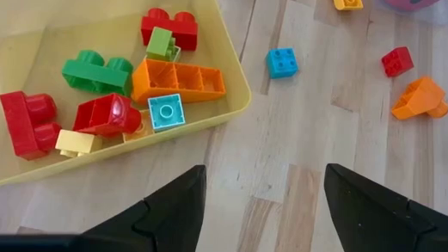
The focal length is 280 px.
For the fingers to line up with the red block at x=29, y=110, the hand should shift twenty-three centimetres to the left.
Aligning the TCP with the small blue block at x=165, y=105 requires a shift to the left.
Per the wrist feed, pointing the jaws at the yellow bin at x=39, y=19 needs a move up.
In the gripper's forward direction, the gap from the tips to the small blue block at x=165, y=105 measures eighteen centimetres.
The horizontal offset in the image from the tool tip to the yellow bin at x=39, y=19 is twenty-five centimetres to the left.
